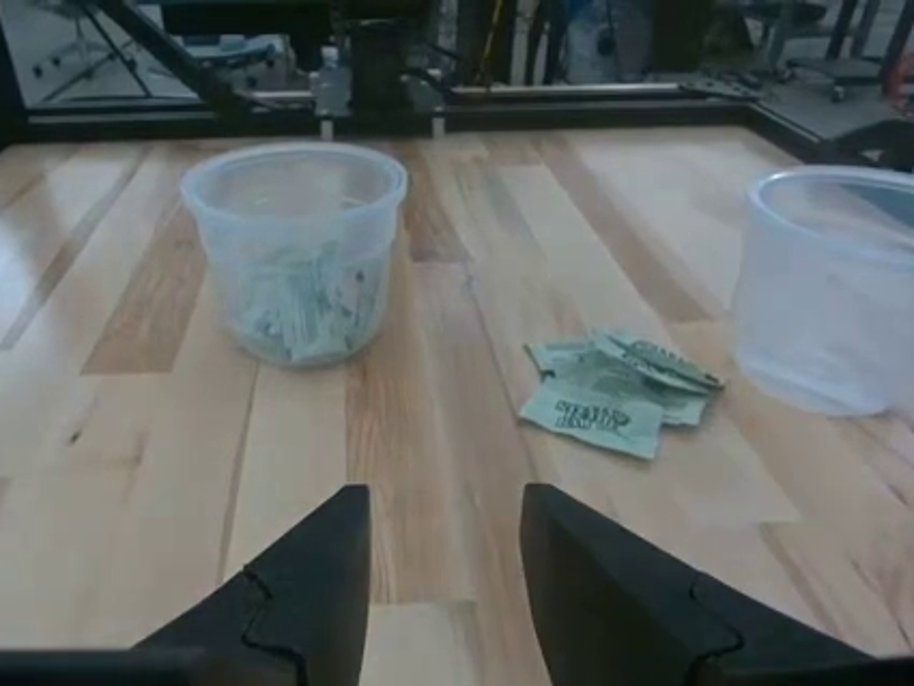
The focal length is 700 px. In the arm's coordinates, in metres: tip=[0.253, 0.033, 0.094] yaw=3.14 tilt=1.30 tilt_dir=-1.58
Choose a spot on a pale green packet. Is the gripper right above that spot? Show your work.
Pale green packet: at (616, 422)
Going straight down, the gripper lands: below the image
Offset right in the image: about 0.097 m
Offset up in the image: about 0.167 m
Image right, in the arm's axes = (cos(yaw), sin(yaw)) = (cos(3.14), sin(3.14)) = (-1.000, 0.002)
Image up, in the arm's axes = (-sin(yaw), cos(yaw)) = (-0.002, -1.000)
Move = offset right * image right + offset up * image up = 0.097 * (-1.000, 0.002) + 0.167 * (-0.002, -1.000) = (-0.097, -0.167) m
Goal = tip + move = (0.253, 0.033) + (-0.097, -0.167) = (0.156, -0.134) m
Distance to move = sqrt((-0.097)^2 + (-0.167)^2) = 0.193 m
Lined up (within 0.02 m)? 0.193 >= 0.02, so no
